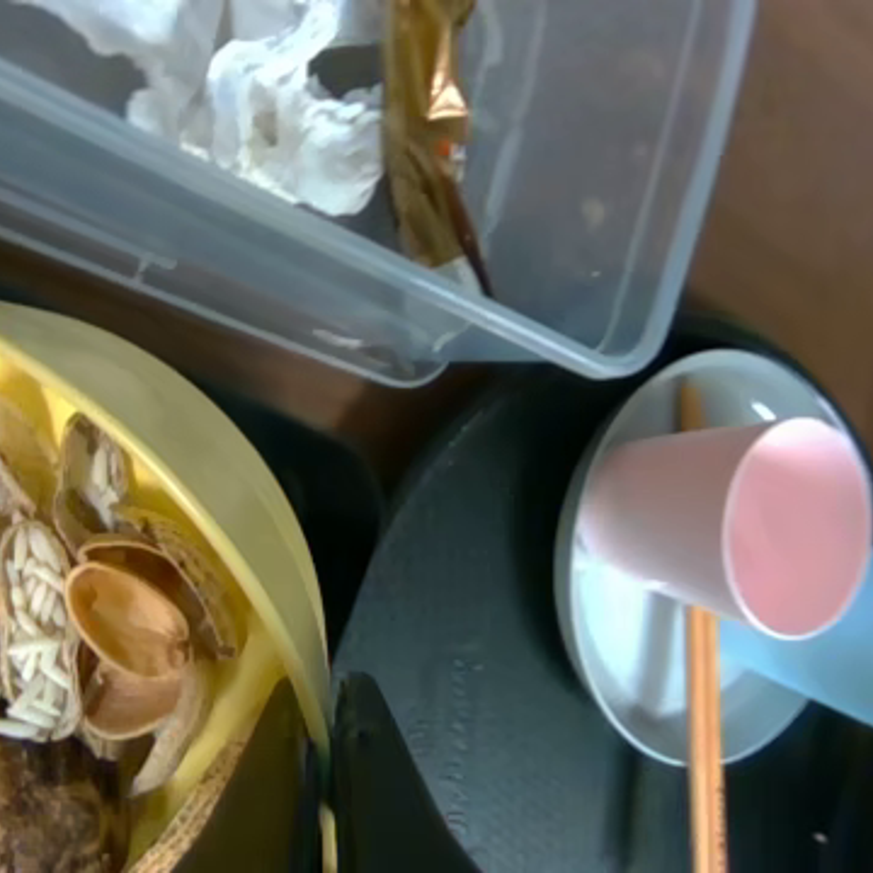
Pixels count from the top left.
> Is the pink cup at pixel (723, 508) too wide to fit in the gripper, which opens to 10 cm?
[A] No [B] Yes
A
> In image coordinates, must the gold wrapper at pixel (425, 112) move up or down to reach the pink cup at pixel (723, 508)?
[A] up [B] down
B
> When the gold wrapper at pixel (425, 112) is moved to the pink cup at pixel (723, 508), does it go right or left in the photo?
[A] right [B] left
A
